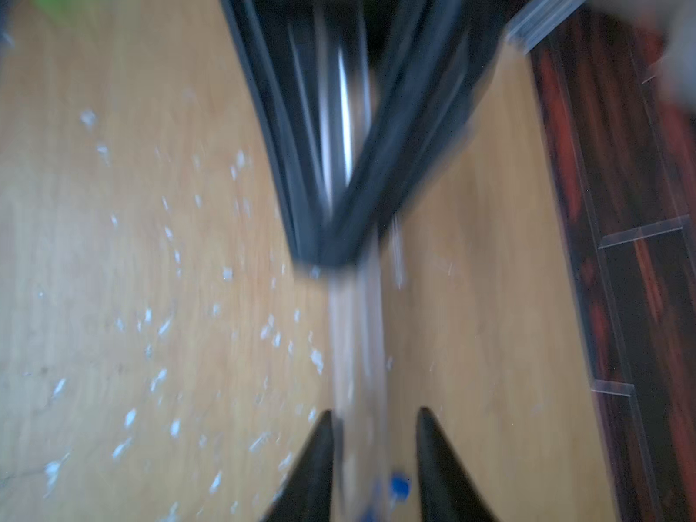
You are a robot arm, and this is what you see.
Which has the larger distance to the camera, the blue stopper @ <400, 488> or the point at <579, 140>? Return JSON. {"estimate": "point at <579, 140>"}
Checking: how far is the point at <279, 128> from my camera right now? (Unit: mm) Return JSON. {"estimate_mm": 75}
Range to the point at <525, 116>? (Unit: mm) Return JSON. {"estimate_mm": 547}
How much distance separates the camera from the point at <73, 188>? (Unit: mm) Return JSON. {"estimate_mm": 235}
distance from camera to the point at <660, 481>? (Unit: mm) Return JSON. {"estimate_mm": 394}
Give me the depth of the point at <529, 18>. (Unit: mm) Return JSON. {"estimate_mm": 577}
